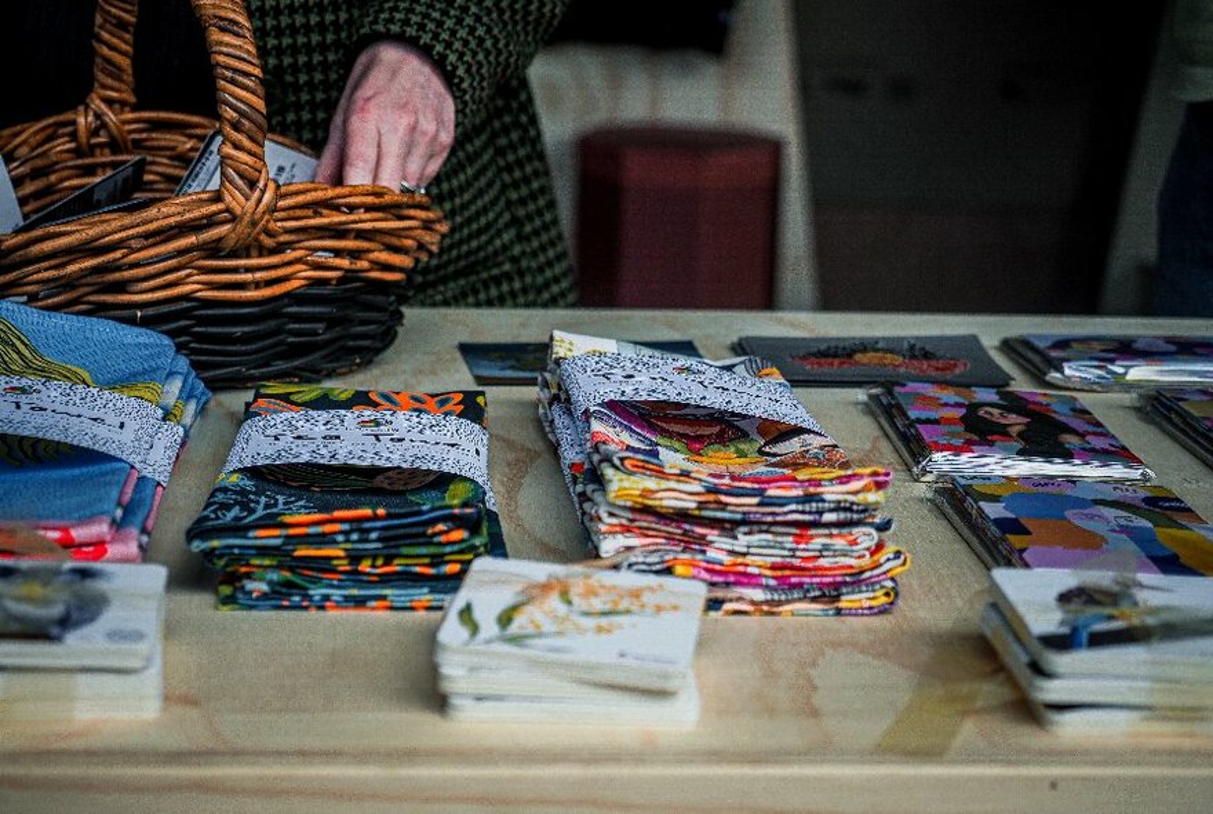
As the crow flies, the stack of folded fabric near (716, 482) to the teal fabric with orange print near (345, 519) is 15.4 centimetres.
Width-wise, the teal fabric with orange print near (345, 519) comes in at 12.3 centimetres.
Between the white label tag near (364, 443) and the green leaf print card near (575, 624), the lens is nearest to the green leaf print card.
